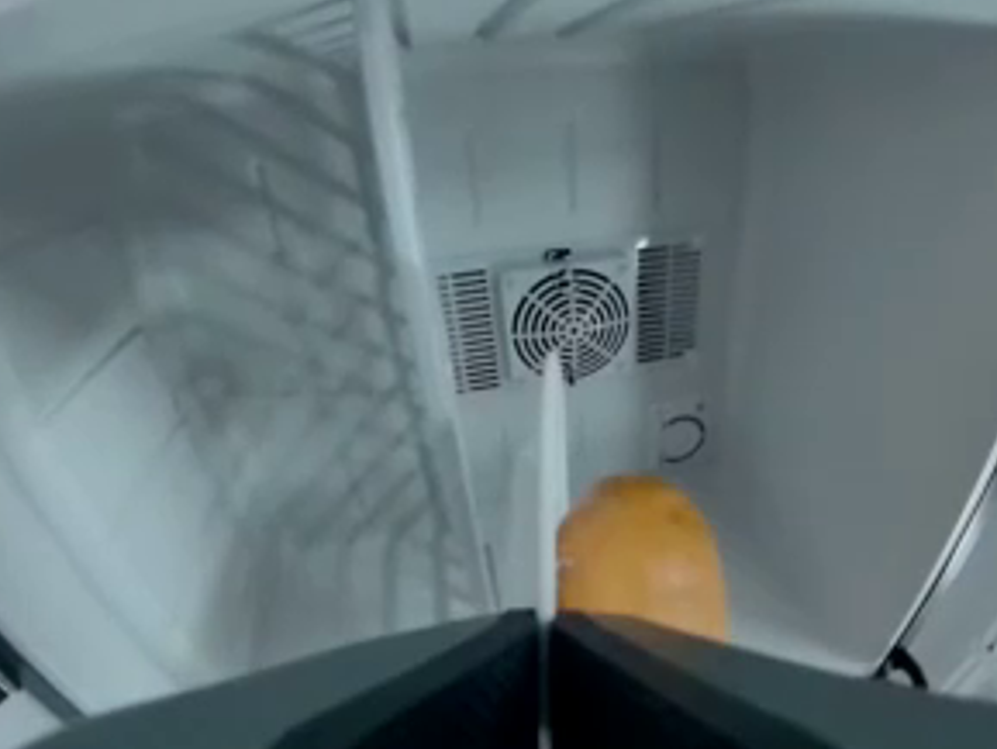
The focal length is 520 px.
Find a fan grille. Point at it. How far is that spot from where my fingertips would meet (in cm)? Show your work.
Where the fingertips would meet: pixel (585, 598), depth ≈ 11.0 cm
Fan grille: pixel (570, 312), depth ≈ 33.1 cm
Forward = object depth - fingertip depth = 33.1 - 11.0 = 22.1 cm
Right of the fingertips ≈ 0.5 cm
Down from the fingertips ≈ -8.3 cm
Distance = √(forward² + right² + down²) = √(22.1² + 0.5² + (-8.3)²) = 23.6 cm
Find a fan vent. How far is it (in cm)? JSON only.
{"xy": [670, 270], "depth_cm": 34.2}
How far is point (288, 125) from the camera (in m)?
0.249
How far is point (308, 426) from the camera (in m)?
0.334
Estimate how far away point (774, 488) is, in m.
0.356
